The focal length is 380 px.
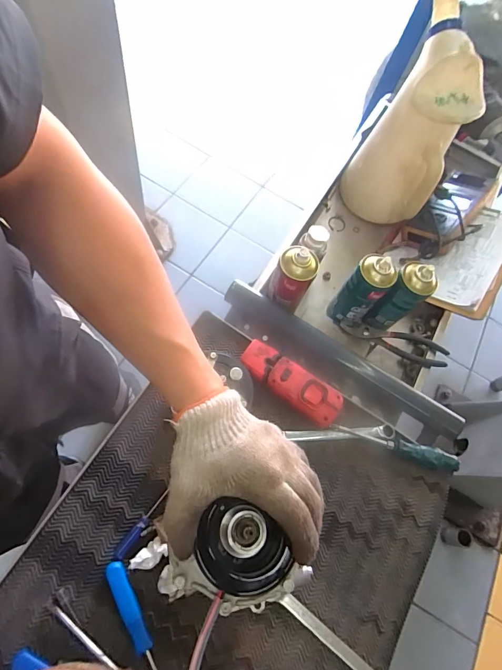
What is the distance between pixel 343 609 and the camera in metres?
0.482

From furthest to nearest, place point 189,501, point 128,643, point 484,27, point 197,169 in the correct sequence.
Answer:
point 197,169 > point 484,27 > point 128,643 > point 189,501

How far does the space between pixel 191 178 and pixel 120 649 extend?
1.840 m

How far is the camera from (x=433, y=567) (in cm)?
129.0

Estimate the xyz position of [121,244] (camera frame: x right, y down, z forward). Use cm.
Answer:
(-10.4, -7.3, 30.7)

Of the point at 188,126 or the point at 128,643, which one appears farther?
the point at 188,126

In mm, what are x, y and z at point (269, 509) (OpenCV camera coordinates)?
(15, 145, 318)

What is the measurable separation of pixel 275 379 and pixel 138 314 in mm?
278

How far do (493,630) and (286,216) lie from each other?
1.792 m

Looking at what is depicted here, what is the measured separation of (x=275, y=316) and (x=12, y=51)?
48.9 centimetres

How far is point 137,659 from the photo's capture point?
1.383ft

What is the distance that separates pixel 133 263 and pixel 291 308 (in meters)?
0.386

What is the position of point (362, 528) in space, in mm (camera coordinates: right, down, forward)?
(151, 262, 517)

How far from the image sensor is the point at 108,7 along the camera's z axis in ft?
2.542

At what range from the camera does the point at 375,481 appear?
21.41 inches

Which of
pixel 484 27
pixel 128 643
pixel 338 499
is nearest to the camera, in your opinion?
pixel 128 643

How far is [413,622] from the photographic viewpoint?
1.225 m

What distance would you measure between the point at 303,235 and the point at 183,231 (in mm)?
1042

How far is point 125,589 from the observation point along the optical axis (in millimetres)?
444

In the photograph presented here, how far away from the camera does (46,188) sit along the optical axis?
0.917ft

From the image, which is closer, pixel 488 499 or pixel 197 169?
pixel 488 499

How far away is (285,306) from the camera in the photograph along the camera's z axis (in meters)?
0.646
